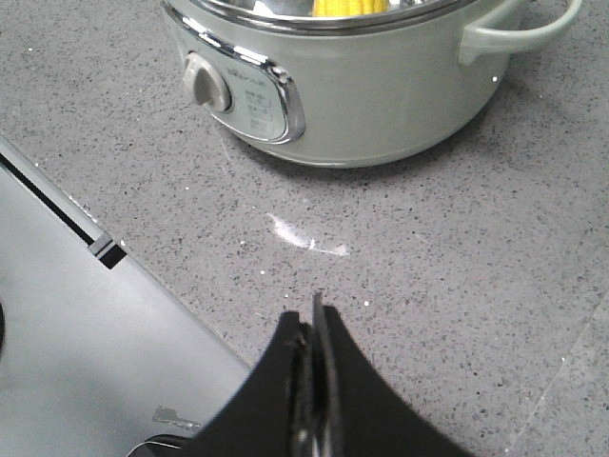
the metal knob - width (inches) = 1.5
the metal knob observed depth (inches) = 11.5
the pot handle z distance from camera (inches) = 9.7
